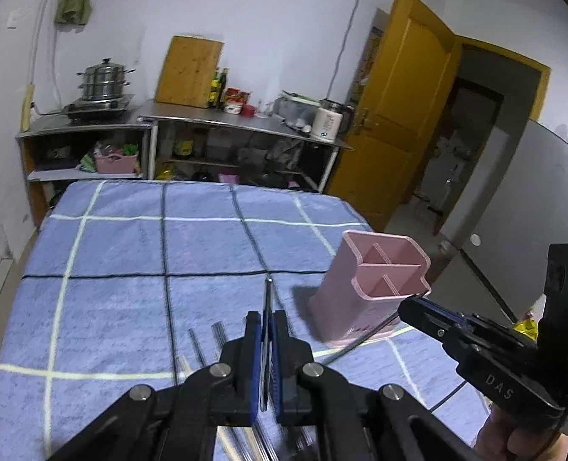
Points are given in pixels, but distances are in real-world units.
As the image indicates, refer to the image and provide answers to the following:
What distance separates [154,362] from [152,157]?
112.8 cm

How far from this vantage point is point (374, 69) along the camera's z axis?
4.290ft

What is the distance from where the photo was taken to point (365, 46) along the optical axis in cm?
150.5

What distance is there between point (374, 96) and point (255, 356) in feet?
5.634

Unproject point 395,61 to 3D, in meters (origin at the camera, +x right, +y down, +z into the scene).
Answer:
(0.724, -1.087, 1.286)

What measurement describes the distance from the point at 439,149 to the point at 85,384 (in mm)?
4065

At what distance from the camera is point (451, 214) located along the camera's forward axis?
2.694 meters

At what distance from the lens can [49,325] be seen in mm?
213

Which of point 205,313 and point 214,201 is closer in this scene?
point 205,313

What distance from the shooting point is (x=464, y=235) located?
2529 millimetres

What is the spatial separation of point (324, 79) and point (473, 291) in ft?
5.236

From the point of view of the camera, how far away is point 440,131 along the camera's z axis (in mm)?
2953

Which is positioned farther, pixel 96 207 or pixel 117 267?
pixel 96 207

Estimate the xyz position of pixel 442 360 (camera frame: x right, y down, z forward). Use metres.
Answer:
(0.303, 0.232, 0.374)

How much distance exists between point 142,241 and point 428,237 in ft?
9.936

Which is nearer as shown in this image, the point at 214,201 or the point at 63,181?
the point at 214,201

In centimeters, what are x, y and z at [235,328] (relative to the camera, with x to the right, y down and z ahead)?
(-6.4, 13.1, 32.5)

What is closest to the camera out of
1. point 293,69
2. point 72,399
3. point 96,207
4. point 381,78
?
point 72,399

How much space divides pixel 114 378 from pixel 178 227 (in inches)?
11.85

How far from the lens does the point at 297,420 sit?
0.203 feet

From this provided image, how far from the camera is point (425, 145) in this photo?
1828 mm

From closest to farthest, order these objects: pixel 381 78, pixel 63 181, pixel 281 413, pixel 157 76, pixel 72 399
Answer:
pixel 281 413 → pixel 72 399 → pixel 63 181 → pixel 157 76 → pixel 381 78

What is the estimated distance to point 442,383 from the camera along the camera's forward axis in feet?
1.083
